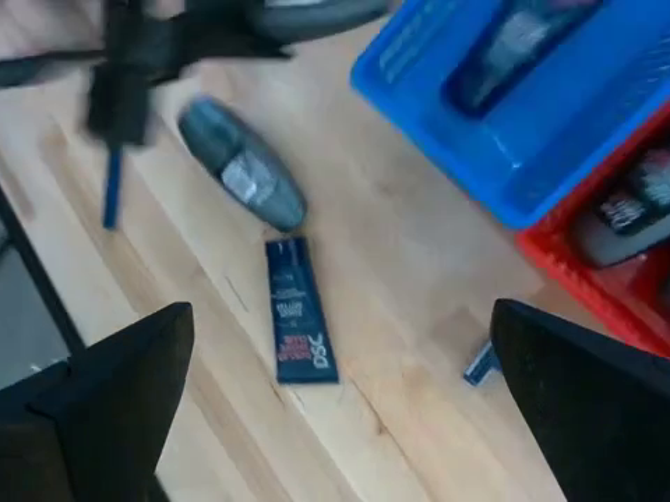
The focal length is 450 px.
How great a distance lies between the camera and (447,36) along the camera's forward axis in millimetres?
263

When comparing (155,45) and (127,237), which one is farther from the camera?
(127,237)

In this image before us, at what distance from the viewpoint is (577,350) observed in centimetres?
8.1

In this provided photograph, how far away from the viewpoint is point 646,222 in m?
0.217

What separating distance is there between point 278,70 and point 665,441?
12.68 inches

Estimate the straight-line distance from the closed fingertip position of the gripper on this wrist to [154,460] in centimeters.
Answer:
5.1

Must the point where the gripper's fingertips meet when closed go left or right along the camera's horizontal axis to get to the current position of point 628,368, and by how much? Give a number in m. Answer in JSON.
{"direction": "right", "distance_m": 0.041}

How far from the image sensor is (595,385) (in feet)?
0.253

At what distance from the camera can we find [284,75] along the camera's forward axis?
1.081 ft

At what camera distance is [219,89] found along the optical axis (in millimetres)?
349

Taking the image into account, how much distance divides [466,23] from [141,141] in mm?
191

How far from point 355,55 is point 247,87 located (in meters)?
0.086

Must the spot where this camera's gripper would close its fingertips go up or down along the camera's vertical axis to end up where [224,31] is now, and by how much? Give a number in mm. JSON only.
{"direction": "up", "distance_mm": 123}

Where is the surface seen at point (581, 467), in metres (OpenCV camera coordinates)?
(0.043, 0.038, 0.081)

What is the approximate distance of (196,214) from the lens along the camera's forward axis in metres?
0.351

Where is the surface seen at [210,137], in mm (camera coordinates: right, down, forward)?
(-86, -78, 307)

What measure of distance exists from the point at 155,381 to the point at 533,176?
0.746ft

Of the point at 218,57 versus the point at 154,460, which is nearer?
the point at 154,460

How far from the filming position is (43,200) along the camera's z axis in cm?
40.8

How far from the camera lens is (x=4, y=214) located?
0.430 m

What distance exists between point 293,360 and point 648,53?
0.266 meters

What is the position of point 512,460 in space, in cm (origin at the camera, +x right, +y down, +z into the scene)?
(10.1, 12.0, 26.4)

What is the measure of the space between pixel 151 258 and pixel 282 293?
13.4 centimetres

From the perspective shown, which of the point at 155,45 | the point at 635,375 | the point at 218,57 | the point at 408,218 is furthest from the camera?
the point at 408,218

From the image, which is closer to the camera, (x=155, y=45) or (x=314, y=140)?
(x=155, y=45)

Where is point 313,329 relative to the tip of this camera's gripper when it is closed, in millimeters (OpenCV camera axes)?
(-19, 33, 189)

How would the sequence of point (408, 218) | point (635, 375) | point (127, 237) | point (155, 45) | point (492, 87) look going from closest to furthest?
point (635, 375), point (155, 45), point (492, 87), point (408, 218), point (127, 237)
